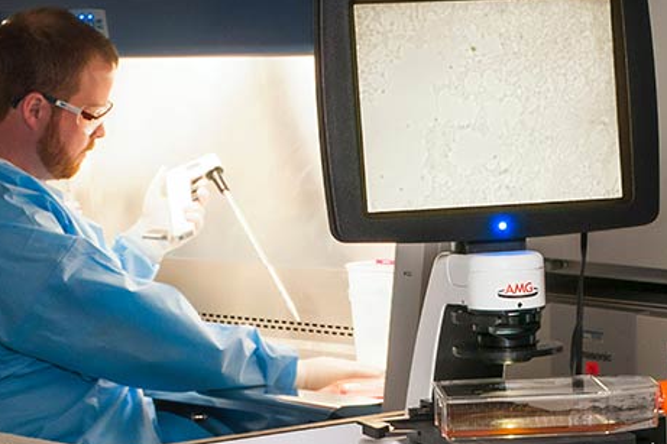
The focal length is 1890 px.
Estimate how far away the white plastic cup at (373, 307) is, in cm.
310.2
